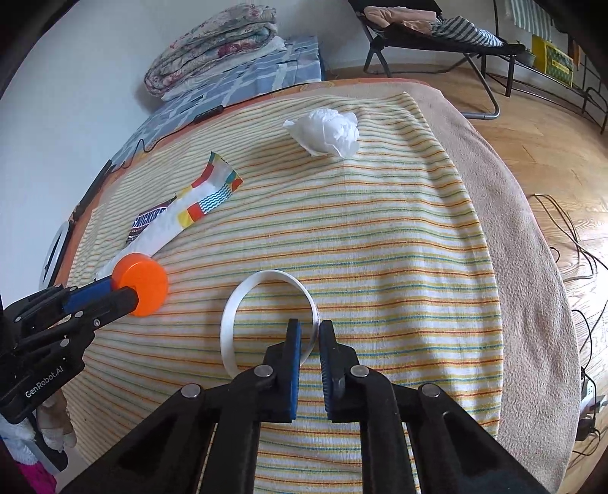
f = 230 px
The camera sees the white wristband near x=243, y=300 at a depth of fifteen centimetres.
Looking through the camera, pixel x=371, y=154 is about seventeen centimetres away.
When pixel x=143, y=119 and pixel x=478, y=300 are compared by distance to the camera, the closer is pixel x=478, y=300.
